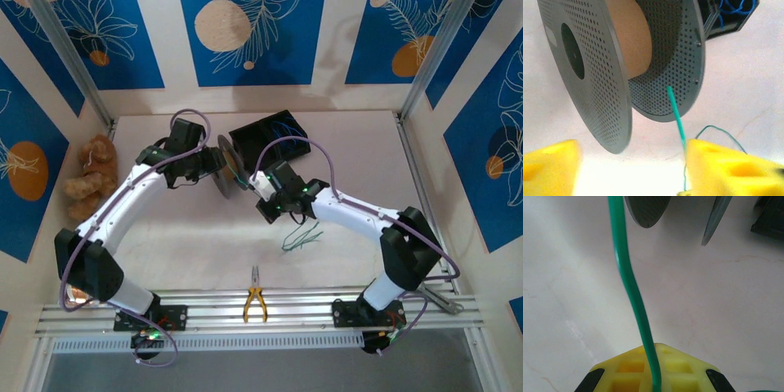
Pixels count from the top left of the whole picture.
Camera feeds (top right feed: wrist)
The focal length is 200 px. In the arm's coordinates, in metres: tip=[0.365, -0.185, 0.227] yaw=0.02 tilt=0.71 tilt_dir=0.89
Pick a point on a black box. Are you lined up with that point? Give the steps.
Black box: at (729, 21)
Spot straight below the gripper: (557, 110)
Offset right in the image ≈ 0.295 m
Offset up in the image ≈ 0.149 m
Image right, in the arm's axes = (cos(yaw), sin(yaw)) = (cos(0.02), sin(0.02)) = (1.000, 0.020)
Image up, in the arm's axes = (-sin(yaw), cos(yaw)) = (-0.020, 1.000)
Move = offset right * image right + offset up * image up = 0.295 * (1.000, 0.020) + 0.149 * (-0.020, 1.000) = (0.292, 0.155) m
New position = tip + move = (0.365, -0.185) + (0.292, 0.155) = (0.657, -0.030) m
Length of the move = sqrt(0.292^2 + 0.155^2) = 0.331 m
Lined up (within 0.02 m)? 0.331 >= 0.02, so no
